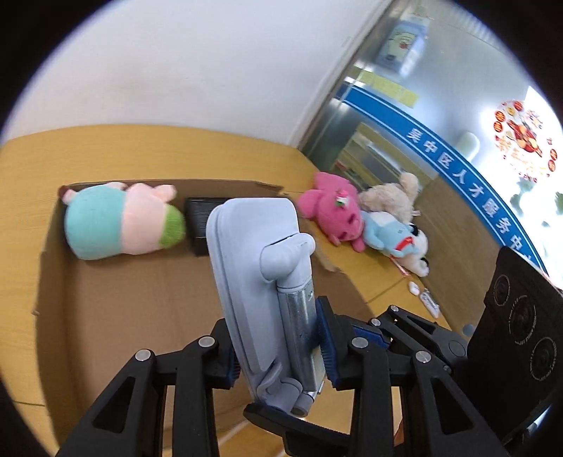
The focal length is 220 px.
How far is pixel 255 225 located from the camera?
0.08 m

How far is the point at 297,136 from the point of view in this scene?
96.0 cm

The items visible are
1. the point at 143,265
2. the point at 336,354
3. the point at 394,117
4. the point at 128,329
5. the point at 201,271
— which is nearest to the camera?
the point at 336,354

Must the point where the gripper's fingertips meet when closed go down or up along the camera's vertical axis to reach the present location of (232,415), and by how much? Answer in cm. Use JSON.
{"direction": "down", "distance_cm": 17.3}

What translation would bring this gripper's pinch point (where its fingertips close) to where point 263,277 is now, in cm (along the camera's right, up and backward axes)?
(-0.7, 2.2, 5.1)

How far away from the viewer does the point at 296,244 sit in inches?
3.50

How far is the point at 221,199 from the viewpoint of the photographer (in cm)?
38.2

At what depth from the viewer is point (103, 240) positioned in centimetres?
20.5

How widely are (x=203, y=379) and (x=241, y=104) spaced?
0.88m

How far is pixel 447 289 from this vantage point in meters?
0.61

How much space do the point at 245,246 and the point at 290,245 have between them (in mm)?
22

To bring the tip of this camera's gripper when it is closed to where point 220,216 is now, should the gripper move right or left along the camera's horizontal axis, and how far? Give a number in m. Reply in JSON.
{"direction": "left", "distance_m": 0.019}

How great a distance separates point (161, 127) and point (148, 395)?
0.80 m

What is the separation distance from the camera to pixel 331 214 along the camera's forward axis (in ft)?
1.69

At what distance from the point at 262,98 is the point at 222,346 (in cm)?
89.8

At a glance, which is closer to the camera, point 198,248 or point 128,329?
point 128,329

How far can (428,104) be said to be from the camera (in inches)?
21.77

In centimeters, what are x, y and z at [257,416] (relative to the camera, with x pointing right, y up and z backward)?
(-1.0, -6.7, -6.3)

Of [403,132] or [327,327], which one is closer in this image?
[327,327]

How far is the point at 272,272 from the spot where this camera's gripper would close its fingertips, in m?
0.06

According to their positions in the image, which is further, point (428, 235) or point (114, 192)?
point (428, 235)

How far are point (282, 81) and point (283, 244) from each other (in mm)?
886

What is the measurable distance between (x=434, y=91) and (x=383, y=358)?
3.089ft

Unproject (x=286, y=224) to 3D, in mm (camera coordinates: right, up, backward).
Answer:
(1, 8, -96)

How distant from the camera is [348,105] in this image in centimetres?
81.9

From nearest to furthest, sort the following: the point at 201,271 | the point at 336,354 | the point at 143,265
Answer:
1. the point at 336,354
2. the point at 143,265
3. the point at 201,271

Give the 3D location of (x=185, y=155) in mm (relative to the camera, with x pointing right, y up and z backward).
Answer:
(-272, 246, -527)
